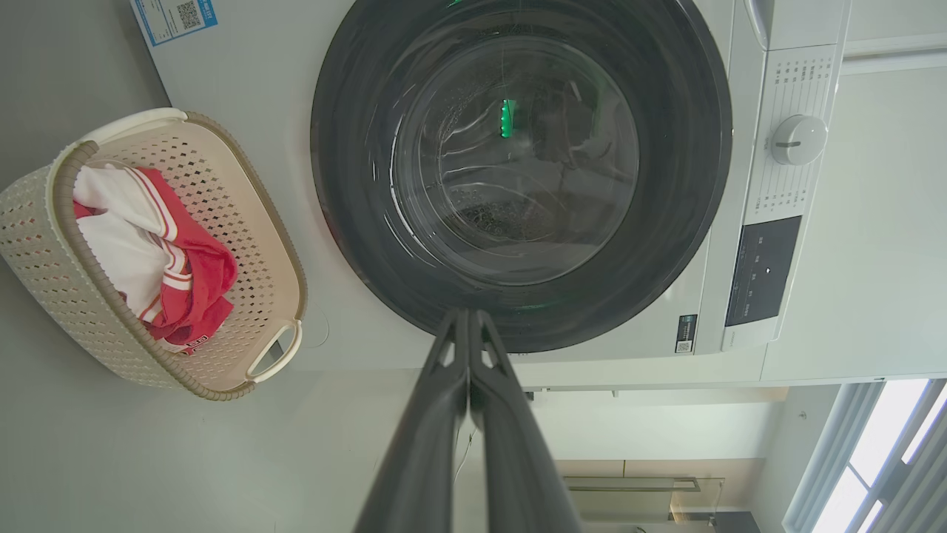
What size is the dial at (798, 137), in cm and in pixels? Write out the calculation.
True size ≈ 5.7 cm
Endpoints: (795, 165), (802, 114)
Apparent size = √((802 - 795)² + (165 - 114)²) = 51 px
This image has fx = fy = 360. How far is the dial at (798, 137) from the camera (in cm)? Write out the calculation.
Distance = focal length · true size / apparent size = 360 · 5.7 / 51 = 40.2 cm
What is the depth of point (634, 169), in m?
0.424
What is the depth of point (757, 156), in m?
0.422
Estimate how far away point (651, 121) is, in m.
0.395
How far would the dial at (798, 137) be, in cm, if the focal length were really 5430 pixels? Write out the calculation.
Distance = focal length · true size / apparent size = 5430 · 5.7 / 51 = 606.9 cm
